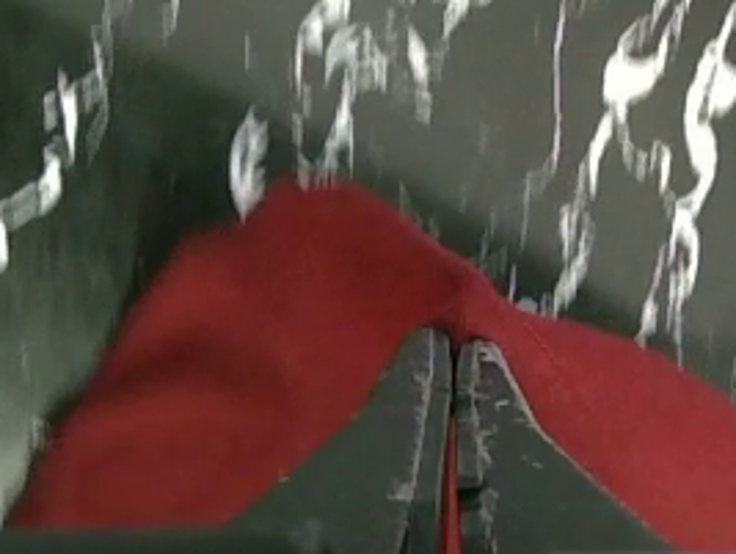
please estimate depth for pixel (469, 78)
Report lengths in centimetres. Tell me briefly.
Pixel (469, 78) appears at a camera distance of 37.0 cm.
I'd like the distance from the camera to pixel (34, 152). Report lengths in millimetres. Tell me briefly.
The distance from the camera to pixel (34, 152) is 316 mm.
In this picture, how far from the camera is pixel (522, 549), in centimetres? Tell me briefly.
Looking through the camera, pixel (522, 549) is about 7.7 cm away.
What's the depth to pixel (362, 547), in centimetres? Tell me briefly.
From the lens, pixel (362, 547) is about 7.7 cm away.
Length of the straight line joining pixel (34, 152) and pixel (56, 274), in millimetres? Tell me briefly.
The 3D distance between pixel (34, 152) and pixel (56, 274) comes to 36 mm.
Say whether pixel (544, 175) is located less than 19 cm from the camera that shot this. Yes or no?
No
